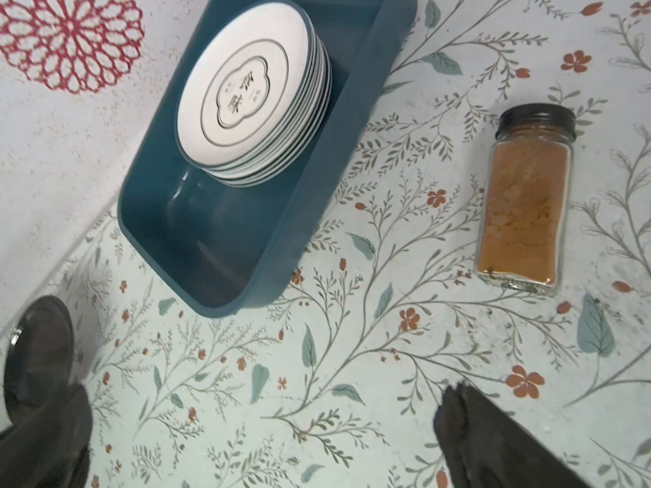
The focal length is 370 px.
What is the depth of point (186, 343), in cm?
40.7
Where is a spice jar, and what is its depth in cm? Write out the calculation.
Pixel: (527, 196)
Endpoints: (515, 285), (537, 103)
Span in the image = sqrt((537 - 515)^2 + (285 - 103)^2) = 183 px
Real span: about 10.7 cm
Depth = focal length * real span / span in the image = 370 * 10.7 / 183 = 21.6 cm
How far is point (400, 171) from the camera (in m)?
0.316
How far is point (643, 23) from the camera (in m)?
0.244
